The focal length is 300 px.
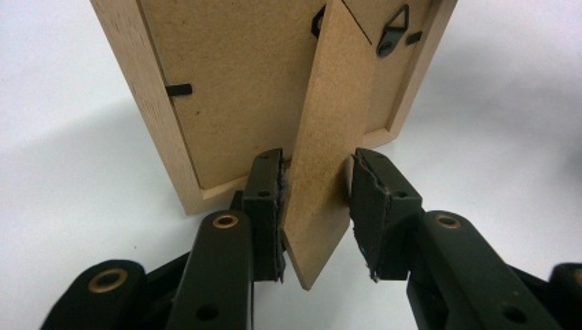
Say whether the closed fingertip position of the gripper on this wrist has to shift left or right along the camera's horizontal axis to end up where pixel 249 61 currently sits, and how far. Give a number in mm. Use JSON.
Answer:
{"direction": "left", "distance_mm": 22}

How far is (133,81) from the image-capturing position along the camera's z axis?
75 millimetres

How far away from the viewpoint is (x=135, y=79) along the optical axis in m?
0.07

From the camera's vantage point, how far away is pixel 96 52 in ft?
0.64

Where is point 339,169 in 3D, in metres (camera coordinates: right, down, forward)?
(0.016, 0.001, 0.097)

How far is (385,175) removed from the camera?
8.2 centimetres

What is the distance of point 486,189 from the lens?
0.543 feet

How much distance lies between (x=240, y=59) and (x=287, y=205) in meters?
0.04

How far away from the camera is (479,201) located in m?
0.16

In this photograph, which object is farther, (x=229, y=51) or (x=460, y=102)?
(x=460, y=102)

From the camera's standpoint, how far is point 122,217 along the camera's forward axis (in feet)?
0.46

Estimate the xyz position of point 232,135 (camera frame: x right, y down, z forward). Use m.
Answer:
(-0.021, -0.010, 0.105)

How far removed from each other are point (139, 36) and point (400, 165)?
142 millimetres

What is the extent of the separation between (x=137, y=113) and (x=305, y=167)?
0.445 ft

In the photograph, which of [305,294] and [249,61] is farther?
[305,294]

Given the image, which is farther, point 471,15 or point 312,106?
point 471,15

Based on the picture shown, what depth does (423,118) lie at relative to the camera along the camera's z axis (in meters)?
0.19

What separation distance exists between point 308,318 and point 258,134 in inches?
3.14

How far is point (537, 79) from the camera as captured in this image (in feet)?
0.71

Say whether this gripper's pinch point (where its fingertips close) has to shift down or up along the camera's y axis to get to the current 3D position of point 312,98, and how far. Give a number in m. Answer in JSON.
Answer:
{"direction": "up", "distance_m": 0.019}

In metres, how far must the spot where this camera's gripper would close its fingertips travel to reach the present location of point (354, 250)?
0.05

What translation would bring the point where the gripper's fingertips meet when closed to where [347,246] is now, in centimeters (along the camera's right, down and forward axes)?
(1.7, 3.7, 3.1)

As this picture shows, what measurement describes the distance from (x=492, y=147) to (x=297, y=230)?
16.1 cm

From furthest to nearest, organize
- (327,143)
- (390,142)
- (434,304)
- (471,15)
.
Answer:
(471,15), (390,142), (327,143), (434,304)

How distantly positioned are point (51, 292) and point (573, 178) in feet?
0.90

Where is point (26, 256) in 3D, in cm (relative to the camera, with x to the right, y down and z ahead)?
(-11.5, 4.0, 12.9)

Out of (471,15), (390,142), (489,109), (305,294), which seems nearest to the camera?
(305,294)
